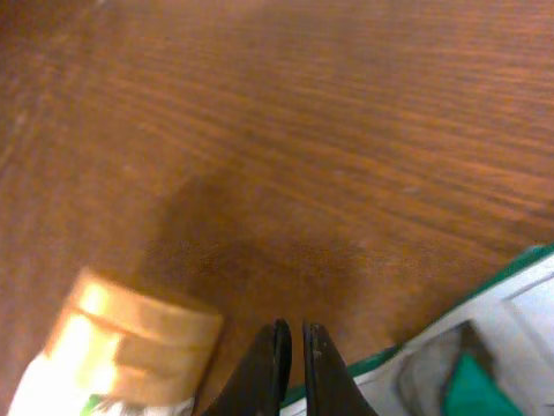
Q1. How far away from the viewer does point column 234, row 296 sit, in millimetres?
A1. That's 142 millimetres.

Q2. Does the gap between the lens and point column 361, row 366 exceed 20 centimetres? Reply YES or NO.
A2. NO.

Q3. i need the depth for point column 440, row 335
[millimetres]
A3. That's 95 millimetres.

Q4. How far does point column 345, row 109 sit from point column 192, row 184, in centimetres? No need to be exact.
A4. Around 8 centimetres.

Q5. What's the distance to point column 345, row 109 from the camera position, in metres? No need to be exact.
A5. Depth: 0.15 metres.

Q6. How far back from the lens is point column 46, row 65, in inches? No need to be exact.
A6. The camera is 12 inches from point column 46, row 65.

